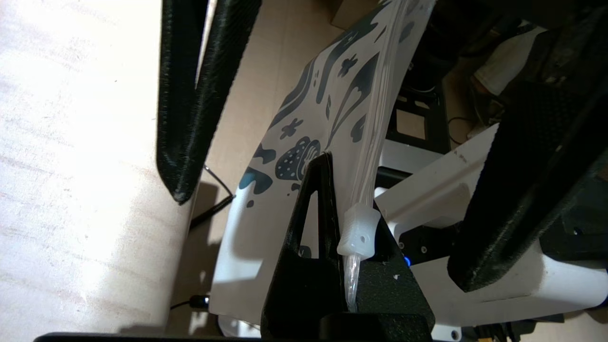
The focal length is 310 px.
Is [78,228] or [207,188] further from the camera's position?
[207,188]

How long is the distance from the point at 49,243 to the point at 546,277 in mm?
316

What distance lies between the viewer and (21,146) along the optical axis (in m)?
0.168

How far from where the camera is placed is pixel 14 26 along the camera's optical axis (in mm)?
193

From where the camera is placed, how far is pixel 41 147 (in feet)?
0.563

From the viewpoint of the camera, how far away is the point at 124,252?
172 millimetres

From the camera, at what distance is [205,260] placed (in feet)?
2.948

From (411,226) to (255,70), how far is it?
1.028 m

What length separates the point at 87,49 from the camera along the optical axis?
202 millimetres

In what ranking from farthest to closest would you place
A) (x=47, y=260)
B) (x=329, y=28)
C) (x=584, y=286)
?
(x=329, y=28), (x=584, y=286), (x=47, y=260)

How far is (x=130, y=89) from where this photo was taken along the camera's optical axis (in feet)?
0.661

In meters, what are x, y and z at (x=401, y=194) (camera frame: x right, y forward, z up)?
(0.114, 0.369, -0.025)

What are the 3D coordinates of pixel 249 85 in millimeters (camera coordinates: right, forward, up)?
(-218, 1206, 341)

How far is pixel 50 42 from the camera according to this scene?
0.196 m

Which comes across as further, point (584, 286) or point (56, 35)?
point (584, 286)

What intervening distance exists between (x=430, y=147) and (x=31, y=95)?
0.501m

